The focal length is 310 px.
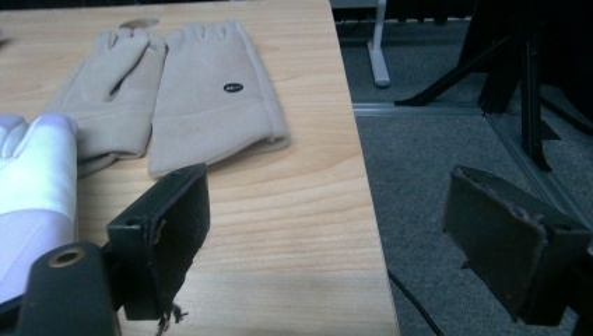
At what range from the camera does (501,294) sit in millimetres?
70

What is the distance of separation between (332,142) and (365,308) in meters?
0.11

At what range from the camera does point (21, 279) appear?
0.287ft

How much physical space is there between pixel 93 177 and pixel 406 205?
871 millimetres

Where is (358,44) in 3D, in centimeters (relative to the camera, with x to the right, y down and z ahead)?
(37.1, -73.1, 179.6)

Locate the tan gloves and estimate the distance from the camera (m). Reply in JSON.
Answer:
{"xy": [182, 98], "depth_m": 0.223}

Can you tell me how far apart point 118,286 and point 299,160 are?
13.2cm

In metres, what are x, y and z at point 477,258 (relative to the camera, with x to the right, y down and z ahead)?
(0.047, 0.023, 0.078)

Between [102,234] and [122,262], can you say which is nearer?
[122,262]

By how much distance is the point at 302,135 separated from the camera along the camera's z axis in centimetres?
20.3

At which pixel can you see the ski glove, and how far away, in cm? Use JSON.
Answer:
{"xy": [31, 174], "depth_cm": 13.4}

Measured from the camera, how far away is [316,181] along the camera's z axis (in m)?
0.17

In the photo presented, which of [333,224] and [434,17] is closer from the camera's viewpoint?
[333,224]

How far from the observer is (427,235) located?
83.7 cm

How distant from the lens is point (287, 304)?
12.2 cm

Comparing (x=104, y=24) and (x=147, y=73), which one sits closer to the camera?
(x=147, y=73)

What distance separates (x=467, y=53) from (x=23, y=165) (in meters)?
1.41

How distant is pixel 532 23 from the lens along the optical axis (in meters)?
0.99

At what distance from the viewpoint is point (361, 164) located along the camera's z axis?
18.0 cm
